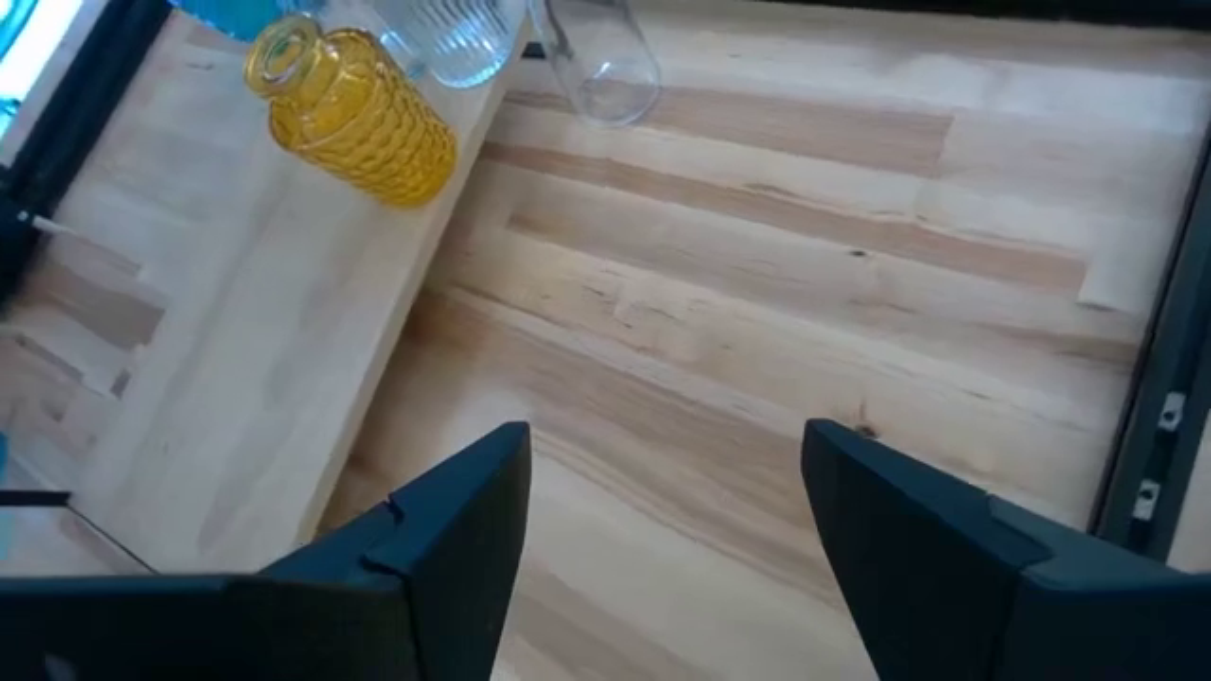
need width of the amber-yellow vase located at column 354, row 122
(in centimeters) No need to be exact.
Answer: I'd estimate 7 cm.
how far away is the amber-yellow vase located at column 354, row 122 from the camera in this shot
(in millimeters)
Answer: It's about 298 mm away.
